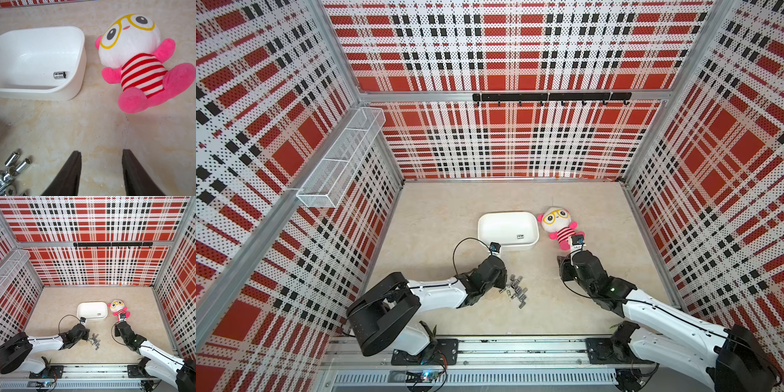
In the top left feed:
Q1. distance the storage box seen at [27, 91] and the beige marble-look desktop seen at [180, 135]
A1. Roughly 27.7 cm

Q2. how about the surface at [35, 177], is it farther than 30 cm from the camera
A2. No

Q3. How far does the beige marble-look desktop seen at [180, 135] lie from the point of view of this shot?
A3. Roughly 18.9 cm

